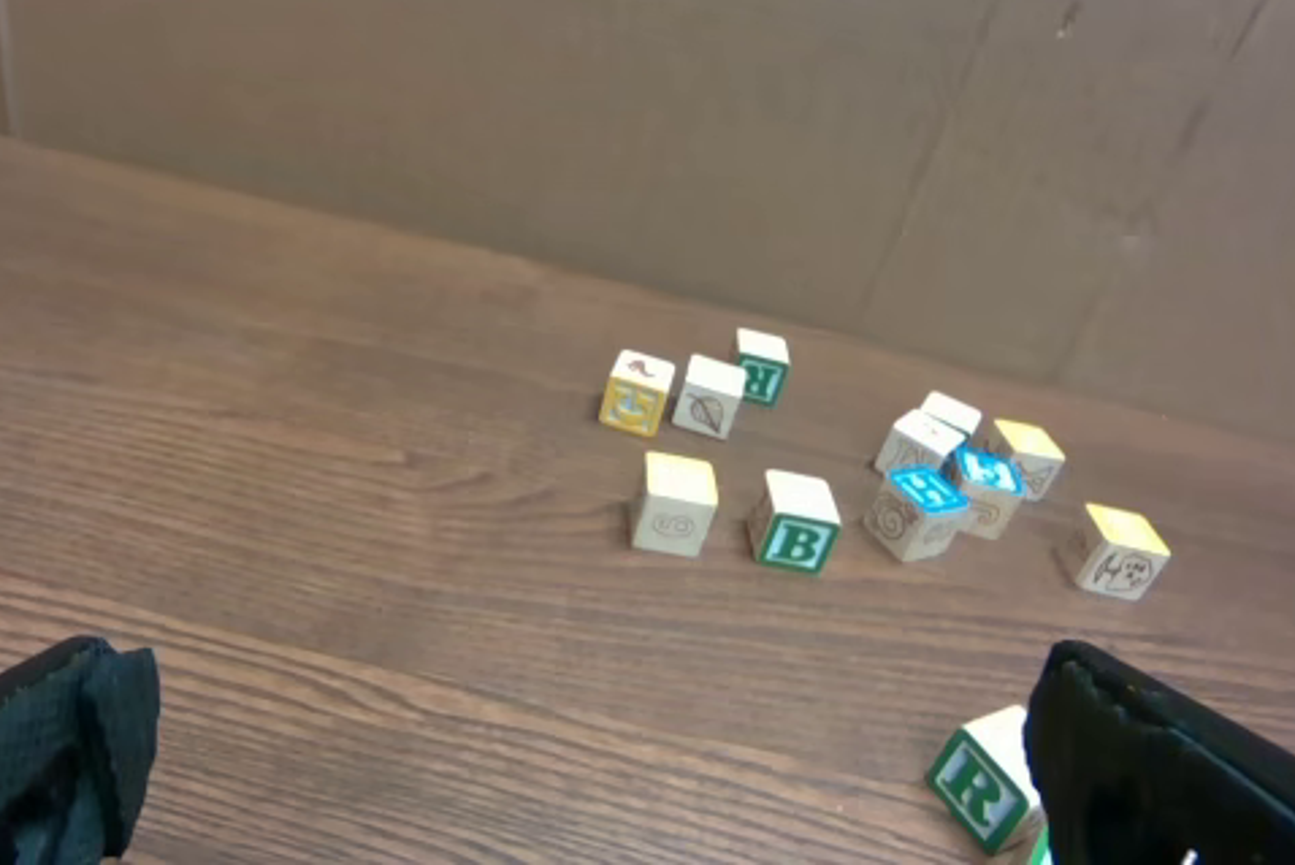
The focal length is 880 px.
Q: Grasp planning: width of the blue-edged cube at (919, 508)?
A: 3.7 centimetres.
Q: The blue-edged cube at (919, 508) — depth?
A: 40.5 centimetres.
